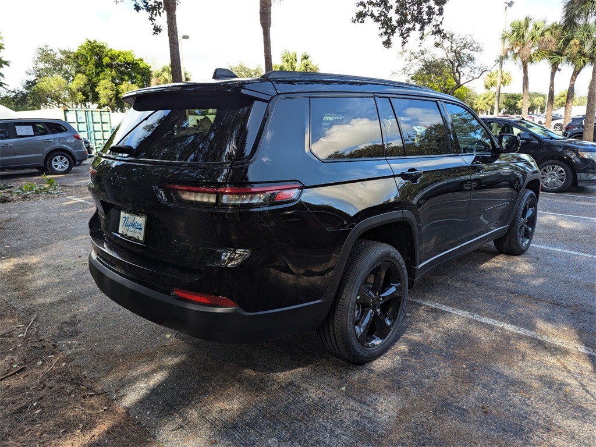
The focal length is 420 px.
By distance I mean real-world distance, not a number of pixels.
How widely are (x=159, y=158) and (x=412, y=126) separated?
1.91 m

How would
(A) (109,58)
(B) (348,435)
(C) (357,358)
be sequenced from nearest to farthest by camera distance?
(B) (348,435), (C) (357,358), (A) (109,58)

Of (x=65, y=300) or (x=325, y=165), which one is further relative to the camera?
(x=65, y=300)

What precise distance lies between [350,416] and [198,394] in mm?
915

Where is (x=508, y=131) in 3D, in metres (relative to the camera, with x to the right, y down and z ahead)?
(4.93, -2.16, 9.79)

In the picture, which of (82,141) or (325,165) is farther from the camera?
(82,141)

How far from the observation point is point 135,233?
2436 mm

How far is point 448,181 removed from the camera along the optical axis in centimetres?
338

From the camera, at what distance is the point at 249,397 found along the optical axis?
2.49m

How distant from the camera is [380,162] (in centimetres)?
276

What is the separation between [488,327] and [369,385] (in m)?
1.28

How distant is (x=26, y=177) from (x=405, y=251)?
1320 cm

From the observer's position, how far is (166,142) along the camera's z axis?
243 cm

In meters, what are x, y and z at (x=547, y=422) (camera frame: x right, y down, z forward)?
(1.36, 1.08, 2.28)

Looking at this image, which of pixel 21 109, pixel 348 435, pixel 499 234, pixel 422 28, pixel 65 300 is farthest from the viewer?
pixel 21 109

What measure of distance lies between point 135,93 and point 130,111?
0.63 ft

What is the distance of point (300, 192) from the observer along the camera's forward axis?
86.0 inches

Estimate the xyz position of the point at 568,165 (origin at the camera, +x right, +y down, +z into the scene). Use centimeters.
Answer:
(603, -129, 932)

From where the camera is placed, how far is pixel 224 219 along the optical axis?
2.01 metres

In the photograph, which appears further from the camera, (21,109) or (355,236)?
(21,109)

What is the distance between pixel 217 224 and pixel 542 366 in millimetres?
2362

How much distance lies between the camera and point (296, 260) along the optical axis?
7.21 ft

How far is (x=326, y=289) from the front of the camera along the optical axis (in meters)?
2.38
